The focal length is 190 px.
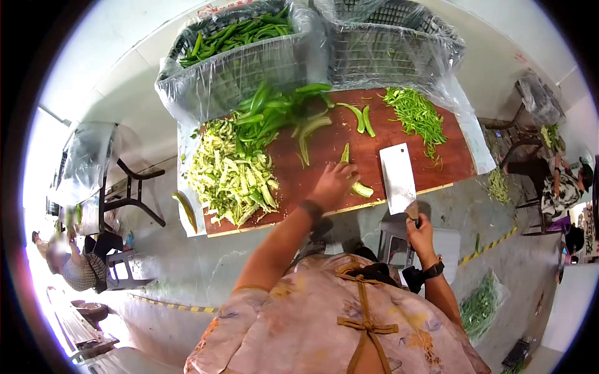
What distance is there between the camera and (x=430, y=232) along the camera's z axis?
414 millimetres

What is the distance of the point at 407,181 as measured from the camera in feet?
1.50

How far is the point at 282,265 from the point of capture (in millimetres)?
344

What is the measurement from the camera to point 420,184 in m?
0.56

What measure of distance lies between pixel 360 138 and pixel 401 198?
227mm

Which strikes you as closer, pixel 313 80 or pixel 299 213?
pixel 299 213

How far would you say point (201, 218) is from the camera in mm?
530

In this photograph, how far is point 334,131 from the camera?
563mm

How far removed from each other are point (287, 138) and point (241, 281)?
429 mm

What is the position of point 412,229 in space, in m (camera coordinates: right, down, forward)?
(0.236, 0.078, 0.428)

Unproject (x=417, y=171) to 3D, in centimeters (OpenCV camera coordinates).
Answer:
(32.1, -8.3, 55.1)

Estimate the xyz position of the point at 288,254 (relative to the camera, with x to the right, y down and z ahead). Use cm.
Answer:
(-5.5, 11.1, 36.3)

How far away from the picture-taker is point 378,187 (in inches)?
22.28

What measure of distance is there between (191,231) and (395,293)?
1.988 ft

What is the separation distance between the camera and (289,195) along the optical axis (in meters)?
0.54

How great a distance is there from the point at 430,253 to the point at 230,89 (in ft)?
2.31

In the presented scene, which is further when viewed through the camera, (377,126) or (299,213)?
(377,126)

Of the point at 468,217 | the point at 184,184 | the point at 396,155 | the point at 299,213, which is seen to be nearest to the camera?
the point at 299,213

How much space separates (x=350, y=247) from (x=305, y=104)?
36.32 inches

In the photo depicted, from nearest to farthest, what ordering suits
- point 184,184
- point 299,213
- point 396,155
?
point 299,213
point 396,155
point 184,184

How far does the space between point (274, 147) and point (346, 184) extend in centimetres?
25.4

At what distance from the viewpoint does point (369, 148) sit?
0.57 meters
